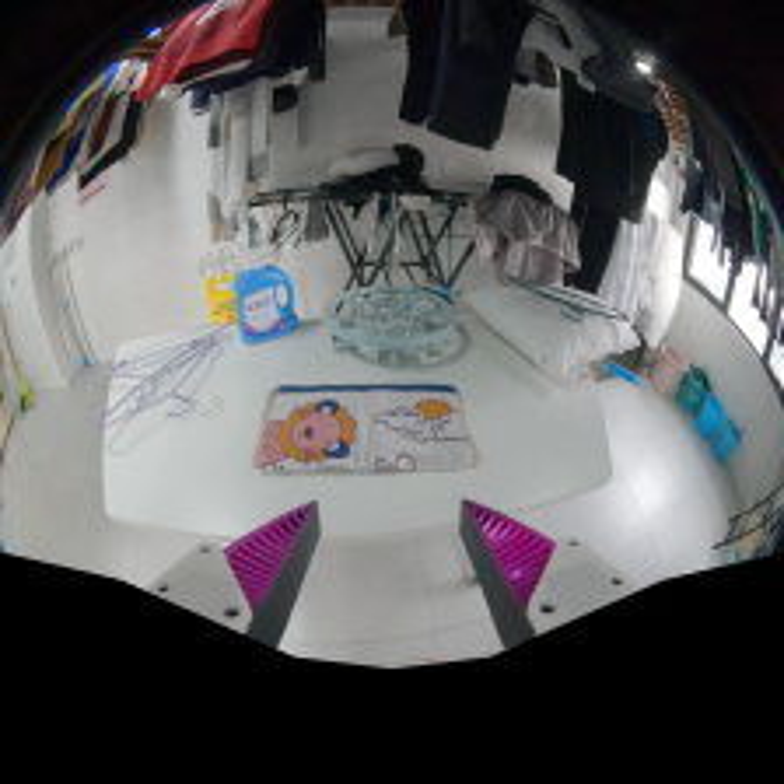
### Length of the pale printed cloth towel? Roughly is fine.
346 mm.

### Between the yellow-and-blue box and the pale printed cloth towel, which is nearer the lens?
The pale printed cloth towel is closer to the camera.

